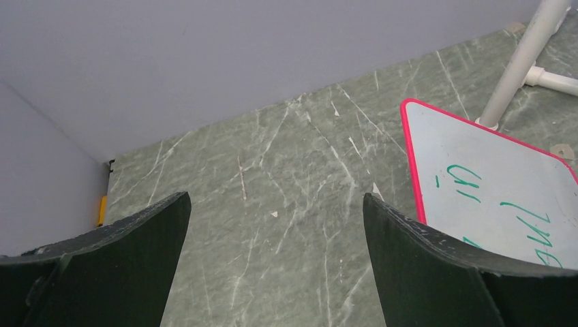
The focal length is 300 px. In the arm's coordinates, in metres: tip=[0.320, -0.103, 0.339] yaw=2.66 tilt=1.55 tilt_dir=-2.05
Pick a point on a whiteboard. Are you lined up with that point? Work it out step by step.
Whiteboard: pixel (496, 187)
Going straight down, the gripper lands at: (324, 320)
Gap right in the image: about 0.217 m
Gap up in the image: about 0.113 m
Image right, in the arm's axes = (cos(yaw), sin(yaw)) = (cos(2.66), sin(2.66)) = (-0.886, 0.463)
Image up, in the arm's axes = (-sin(yaw), cos(yaw)) = (-0.463, -0.886)
Move = gap right * image right + gap up * image up = 0.217 * (-0.886, 0.463) + 0.113 * (-0.463, -0.886) = (-0.245, 0.000) m
New position = tip + move = (0.320, -0.103) + (-0.245, 0.000) = (0.075, -0.103) m
Distance to move = sqrt((-0.245)^2 + 0.000^2) = 0.245 m
Lined up (within 0.02 m)? 0.245 >= 0.02, so no
